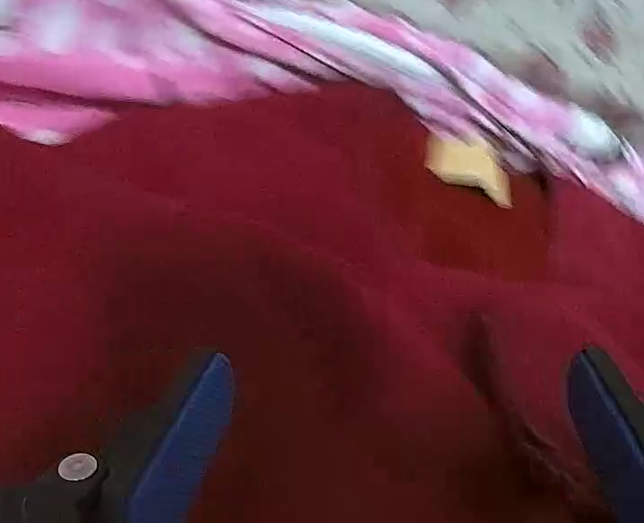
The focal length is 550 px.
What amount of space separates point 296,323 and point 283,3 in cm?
13.5

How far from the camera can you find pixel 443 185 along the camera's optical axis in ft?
0.775

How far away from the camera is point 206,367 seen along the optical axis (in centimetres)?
11.0

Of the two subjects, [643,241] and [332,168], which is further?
[643,241]

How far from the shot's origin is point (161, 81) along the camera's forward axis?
0.720ft

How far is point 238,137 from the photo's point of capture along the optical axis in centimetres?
21.4

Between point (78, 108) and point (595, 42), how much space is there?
26.8 centimetres

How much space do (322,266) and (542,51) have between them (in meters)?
0.172

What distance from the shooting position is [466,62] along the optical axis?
23.3 centimetres

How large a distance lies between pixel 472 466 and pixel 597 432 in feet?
0.221

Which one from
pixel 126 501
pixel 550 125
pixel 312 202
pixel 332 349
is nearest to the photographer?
pixel 126 501

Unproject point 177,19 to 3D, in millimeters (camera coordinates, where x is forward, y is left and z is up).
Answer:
(208, 63, 98)

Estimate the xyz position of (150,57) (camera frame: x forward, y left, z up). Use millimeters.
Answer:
(215, 75, 84)

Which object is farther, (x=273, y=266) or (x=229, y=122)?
(x=229, y=122)

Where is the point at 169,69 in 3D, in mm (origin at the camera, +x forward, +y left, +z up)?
(219, 67, 80)

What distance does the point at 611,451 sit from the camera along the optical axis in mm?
84

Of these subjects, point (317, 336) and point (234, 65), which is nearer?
point (317, 336)

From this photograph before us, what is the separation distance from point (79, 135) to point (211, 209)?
6.9 centimetres

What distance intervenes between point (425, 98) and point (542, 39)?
82 mm

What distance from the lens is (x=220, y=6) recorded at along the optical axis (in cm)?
21.1

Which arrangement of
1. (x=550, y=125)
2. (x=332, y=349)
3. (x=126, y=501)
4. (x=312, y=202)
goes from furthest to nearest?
1. (x=550, y=125)
2. (x=312, y=202)
3. (x=332, y=349)
4. (x=126, y=501)

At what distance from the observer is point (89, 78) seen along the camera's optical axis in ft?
0.685

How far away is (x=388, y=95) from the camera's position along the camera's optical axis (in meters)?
0.226
